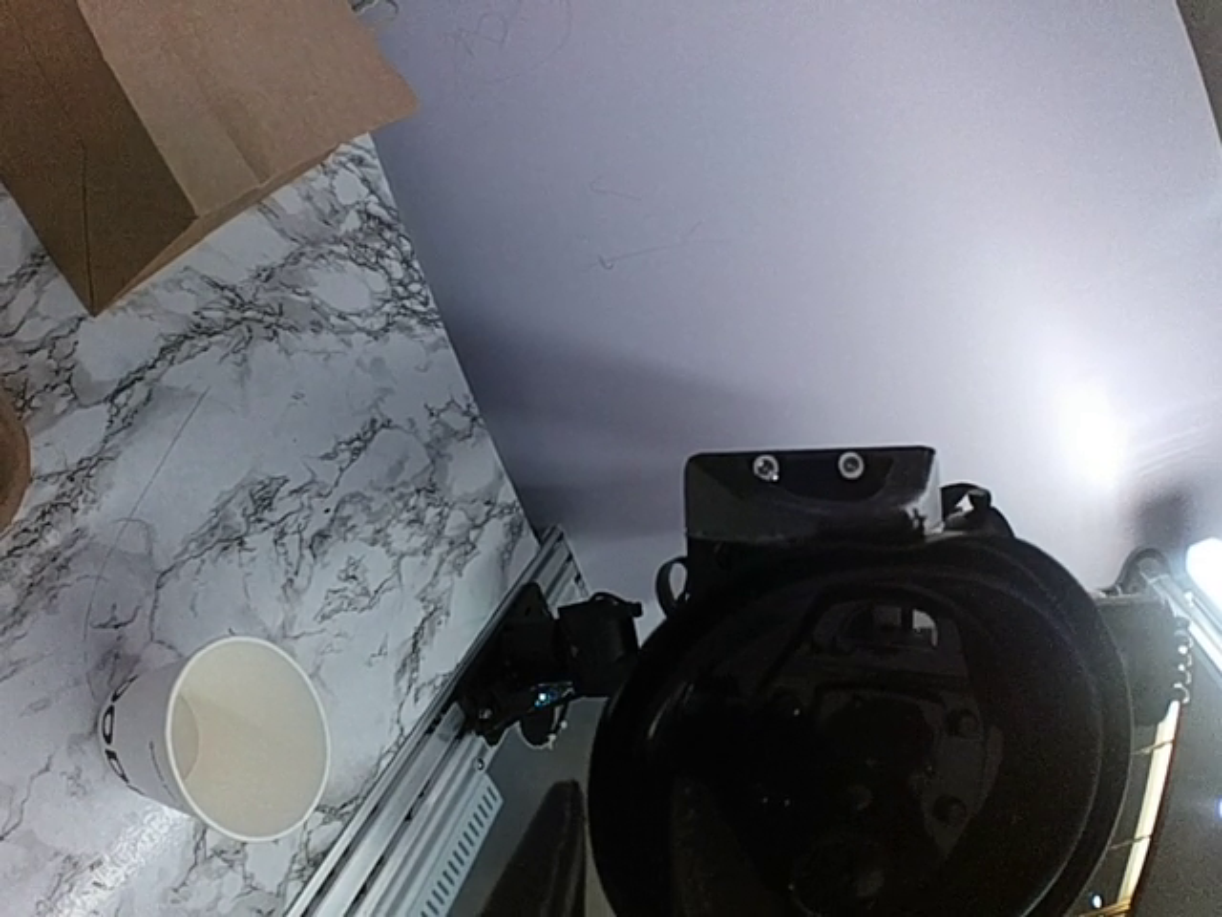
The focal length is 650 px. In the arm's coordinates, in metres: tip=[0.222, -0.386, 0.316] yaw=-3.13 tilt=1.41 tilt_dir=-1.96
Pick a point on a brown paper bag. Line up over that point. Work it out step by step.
Brown paper bag: pixel (172, 115)
Where the gripper would land: (21, 764)
Offset right in the image ≈ -0.129 m (measured parallel to the ground, though from here the point appears right of the landing spot)
Offset up in the image ≈ 0.265 m
Image right, in the arm's axes = (cos(yaw), sin(yaw)) = (cos(-3.13), sin(-3.13)) = (-1.000, -0.012)
Image up, in the arm's axes = (-sin(yaw), cos(yaw)) = (0.012, -1.000)
Move = offset right · image right + offset up · image up = -0.129 · (-1.000, -0.012) + 0.265 · (0.012, -1.000) = (0.132, -0.263) m
Goal = tip + move = (0.222, -0.386) + (0.132, -0.263) = (0.354, -0.649) m
Distance to move = √(0.132² + (-0.263)²) = 0.294 m
Lined up to begin with (within 0.02 m)? 0.294 ≥ 0.02, so no
